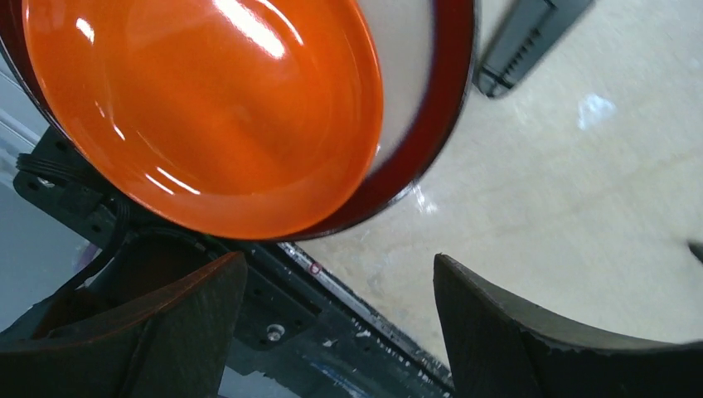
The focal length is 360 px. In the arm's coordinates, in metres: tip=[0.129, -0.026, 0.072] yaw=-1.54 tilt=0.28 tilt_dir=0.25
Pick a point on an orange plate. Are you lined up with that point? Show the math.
Orange plate: at (213, 94)
Where the gripper would land: (346, 208)
Offset right in the picture ≈ -0.064 m
Offset up in the picture ≈ 0.052 m
Picture right, in the arm's axes = (cos(yaw), sin(yaw)) = (cos(-1.54), sin(-1.54)) = (0.031, -1.000)
Picture up, in the arm's axes = (-sin(yaw), cos(yaw)) = (1.000, 0.031)
Move = offset right × picture right + offset up × picture up = -0.064 × (0.031, -1.000) + 0.052 × (1.000, 0.031) = (0.050, 0.066) m
New position = tip + move = (0.129, -0.026) + (0.050, 0.066) = (0.179, 0.040) m
Length of the move = √(0.050² + 0.066²) = 0.083 m
Lined up (within 0.02 m)? 0.083 ≥ 0.02, so no
